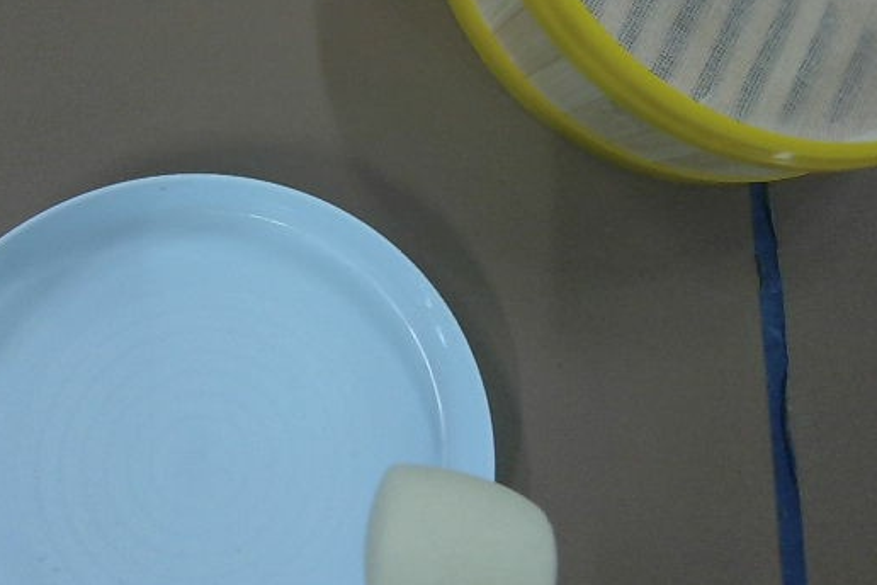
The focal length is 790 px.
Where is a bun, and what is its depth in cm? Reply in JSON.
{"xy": [456, 550], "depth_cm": 15.0}
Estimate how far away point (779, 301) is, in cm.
29.3
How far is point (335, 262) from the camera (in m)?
0.26
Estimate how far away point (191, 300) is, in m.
0.26
